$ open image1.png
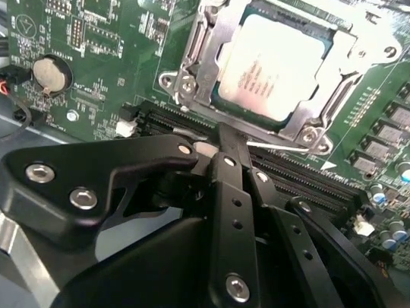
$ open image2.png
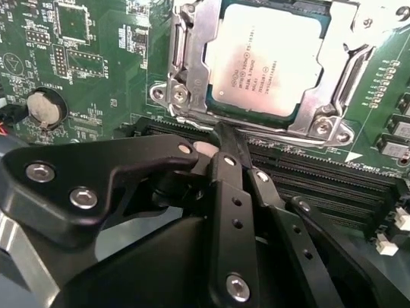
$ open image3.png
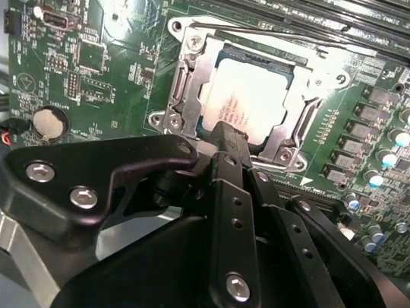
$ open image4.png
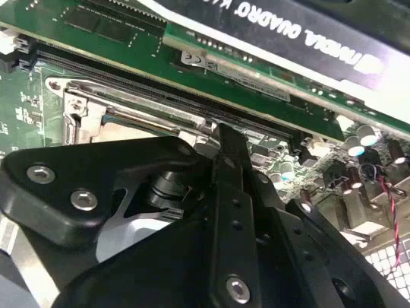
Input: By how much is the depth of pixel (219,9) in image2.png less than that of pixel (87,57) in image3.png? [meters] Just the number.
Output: 0.057
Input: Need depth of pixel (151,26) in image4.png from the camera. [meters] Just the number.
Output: 0.121
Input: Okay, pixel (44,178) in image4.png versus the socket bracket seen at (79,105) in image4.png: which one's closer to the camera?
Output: pixel (44,178) in image4.png
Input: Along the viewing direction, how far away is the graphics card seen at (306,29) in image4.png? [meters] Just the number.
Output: 0.051
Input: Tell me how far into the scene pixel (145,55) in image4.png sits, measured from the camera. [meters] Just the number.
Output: 0.109
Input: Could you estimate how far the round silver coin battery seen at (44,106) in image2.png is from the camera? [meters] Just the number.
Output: 0.170
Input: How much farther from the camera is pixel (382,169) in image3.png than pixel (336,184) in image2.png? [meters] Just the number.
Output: 0.025
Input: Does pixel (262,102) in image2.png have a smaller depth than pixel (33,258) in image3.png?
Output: no
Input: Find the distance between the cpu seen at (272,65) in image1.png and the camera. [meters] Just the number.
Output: 0.144
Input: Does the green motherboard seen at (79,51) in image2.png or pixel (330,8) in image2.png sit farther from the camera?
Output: green motherboard seen at (79,51) in image2.png
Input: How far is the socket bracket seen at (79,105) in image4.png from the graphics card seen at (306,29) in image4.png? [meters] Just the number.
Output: 0.133
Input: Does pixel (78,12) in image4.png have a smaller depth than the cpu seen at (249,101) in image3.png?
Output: yes
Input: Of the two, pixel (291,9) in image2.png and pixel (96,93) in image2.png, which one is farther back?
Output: pixel (96,93) in image2.png
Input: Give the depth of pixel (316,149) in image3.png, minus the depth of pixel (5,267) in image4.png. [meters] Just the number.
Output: 0.106
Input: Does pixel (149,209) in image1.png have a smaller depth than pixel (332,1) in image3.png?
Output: yes
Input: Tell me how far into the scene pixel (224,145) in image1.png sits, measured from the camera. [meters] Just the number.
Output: 0.144
